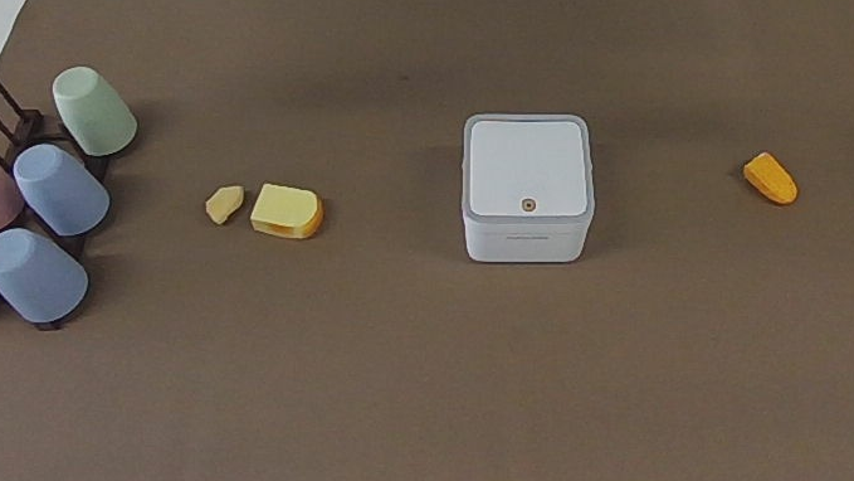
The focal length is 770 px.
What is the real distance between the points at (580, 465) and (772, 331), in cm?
27.8
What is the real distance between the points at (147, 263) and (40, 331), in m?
0.131
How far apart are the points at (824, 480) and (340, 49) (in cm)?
83.4
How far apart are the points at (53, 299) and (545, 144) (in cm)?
57.6
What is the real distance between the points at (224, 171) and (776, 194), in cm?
72.5
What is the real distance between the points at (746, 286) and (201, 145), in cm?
73.3
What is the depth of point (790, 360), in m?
0.891
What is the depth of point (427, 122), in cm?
107.6
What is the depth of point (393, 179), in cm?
102.1
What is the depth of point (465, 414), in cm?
84.6
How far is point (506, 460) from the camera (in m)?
0.821
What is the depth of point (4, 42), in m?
1.143
